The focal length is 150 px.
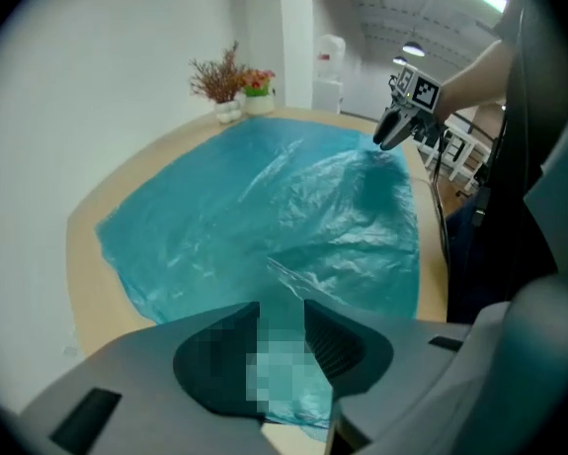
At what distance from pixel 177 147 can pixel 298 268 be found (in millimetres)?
553

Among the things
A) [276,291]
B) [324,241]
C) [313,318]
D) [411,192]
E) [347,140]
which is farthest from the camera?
[347,140]

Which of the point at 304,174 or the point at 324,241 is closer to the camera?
the point at 324,241

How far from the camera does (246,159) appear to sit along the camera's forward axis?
316mm

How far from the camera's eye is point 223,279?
16.1 centimetres

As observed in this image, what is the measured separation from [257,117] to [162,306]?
26.75 inches

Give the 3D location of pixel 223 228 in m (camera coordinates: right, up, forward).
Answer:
(-0.086, -0.002, 0.204)

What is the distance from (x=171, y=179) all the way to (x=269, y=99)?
0.514 meters

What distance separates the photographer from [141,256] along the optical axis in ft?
0.577

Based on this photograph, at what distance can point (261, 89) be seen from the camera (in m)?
0.458

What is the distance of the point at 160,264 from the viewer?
170 millimetres

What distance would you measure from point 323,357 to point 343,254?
0.123m

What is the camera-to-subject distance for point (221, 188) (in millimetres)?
258

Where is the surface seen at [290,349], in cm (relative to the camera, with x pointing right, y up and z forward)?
(0.7, -11.7, 12.0)

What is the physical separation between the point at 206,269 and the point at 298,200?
165 mm

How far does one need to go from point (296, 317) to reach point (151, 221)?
0.937ft

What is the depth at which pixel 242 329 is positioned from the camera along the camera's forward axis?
0.259 feet

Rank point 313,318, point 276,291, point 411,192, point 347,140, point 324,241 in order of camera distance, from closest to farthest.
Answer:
1. point 313,318
2. point 276,291
3. point 324,241
4. point 411,192
5. point 347,140

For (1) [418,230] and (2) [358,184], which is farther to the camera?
(2) [358,184]

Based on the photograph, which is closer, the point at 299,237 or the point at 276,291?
the point at 276,291

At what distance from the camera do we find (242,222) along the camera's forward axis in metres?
0.211

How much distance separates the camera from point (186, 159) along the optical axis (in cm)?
34.4

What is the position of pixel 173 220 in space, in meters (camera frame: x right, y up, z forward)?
(-0.187, 0.013, 0.217)
